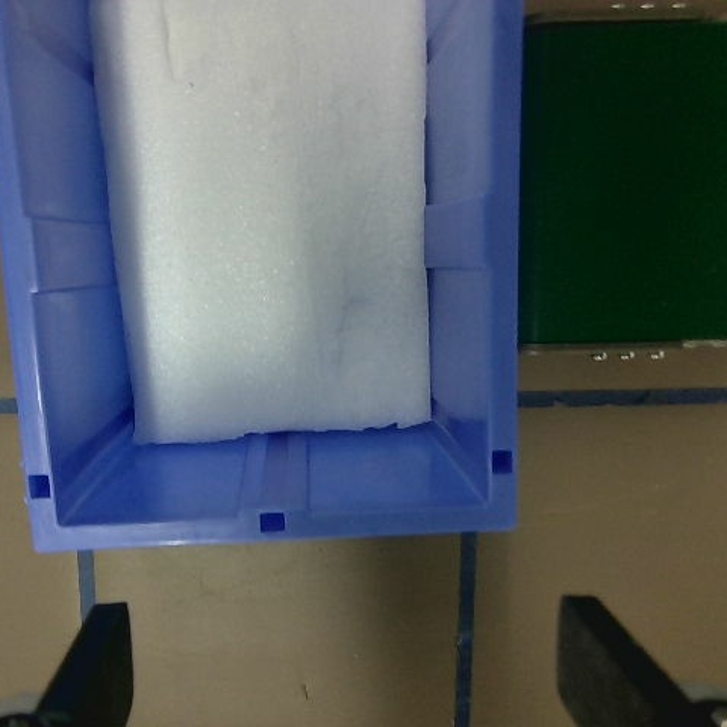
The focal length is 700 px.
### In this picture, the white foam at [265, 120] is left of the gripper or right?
left

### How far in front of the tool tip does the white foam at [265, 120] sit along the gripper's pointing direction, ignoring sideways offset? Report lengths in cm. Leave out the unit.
22.6

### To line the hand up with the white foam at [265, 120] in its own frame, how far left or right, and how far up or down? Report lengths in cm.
2.4 to the left, 16.1 up

